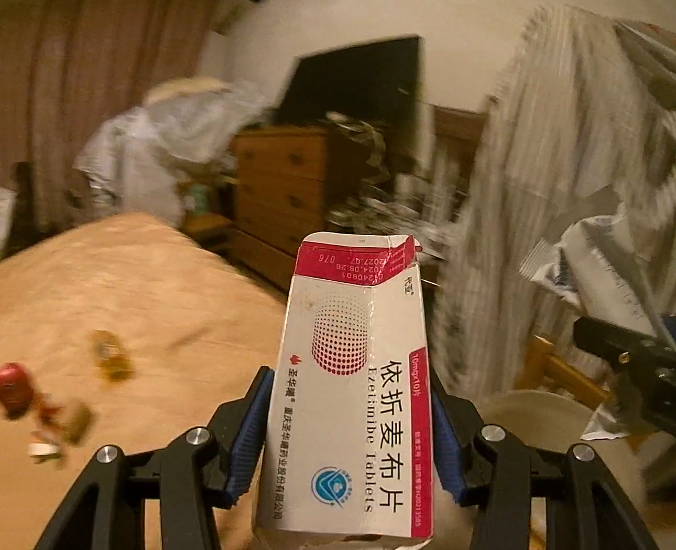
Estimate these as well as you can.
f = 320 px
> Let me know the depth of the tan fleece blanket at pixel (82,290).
0.570 m
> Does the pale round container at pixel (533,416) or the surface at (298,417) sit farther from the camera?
the pale round container at pixel (533,416)
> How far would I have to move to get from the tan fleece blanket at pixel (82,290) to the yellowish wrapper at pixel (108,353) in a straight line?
0.368 m
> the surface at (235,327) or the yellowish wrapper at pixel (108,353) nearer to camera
the yellowish wrapper at pixel (108,353)
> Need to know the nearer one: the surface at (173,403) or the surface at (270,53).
the surface at (173,403)
